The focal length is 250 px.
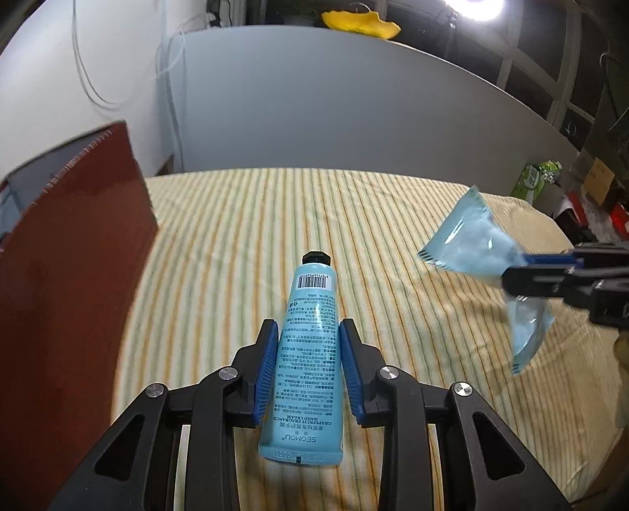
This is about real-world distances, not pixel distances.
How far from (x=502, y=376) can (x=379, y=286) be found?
114 mm

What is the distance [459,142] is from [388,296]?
25.69 inches

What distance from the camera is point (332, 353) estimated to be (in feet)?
0.36

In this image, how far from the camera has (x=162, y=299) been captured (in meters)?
0.14

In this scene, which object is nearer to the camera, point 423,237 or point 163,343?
point 163,343

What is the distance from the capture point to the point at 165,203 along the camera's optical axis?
205 millimetres

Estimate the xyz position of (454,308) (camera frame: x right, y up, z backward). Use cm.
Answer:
(10.0, -3.7, -15.4)

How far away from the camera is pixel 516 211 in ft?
0.92

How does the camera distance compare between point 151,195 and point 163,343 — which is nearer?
point 163,343

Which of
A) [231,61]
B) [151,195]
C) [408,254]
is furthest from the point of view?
[231,61]

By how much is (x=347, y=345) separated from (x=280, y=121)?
1.816 ft

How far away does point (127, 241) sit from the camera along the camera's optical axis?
0.426 feet

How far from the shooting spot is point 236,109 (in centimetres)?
48.2

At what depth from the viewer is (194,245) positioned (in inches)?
6.78

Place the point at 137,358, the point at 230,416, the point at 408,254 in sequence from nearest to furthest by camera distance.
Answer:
the point at 230,416, the point at 137,358, the point at 408,254

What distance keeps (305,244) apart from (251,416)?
13.3cm

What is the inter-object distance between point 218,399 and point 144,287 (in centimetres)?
12.1

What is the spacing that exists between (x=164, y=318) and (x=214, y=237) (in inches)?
2.93

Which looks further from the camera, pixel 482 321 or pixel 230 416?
pixel 482 321

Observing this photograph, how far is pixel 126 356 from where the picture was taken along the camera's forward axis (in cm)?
10.8

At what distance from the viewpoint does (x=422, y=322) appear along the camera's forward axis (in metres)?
0.15

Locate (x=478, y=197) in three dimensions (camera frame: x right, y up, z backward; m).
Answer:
(0.116, 0.041, -0.145)

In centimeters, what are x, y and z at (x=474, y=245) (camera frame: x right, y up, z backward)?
(10.5, 0.7, -13.8)
